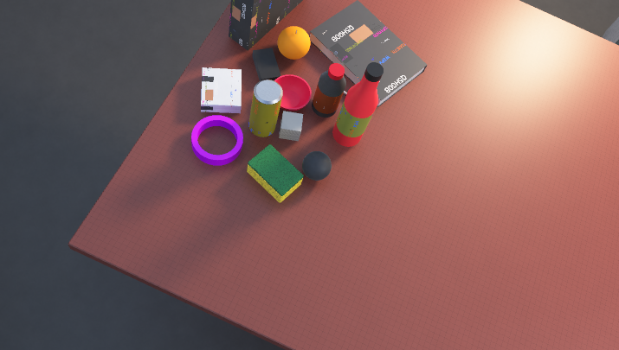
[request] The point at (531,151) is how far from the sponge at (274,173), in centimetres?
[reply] 56 centimetres
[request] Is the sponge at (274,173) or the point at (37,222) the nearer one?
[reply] the sponge at (274,173)
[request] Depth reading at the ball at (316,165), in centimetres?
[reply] 116 centimetres
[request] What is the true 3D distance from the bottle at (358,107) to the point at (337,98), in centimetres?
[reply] 10 centimetres
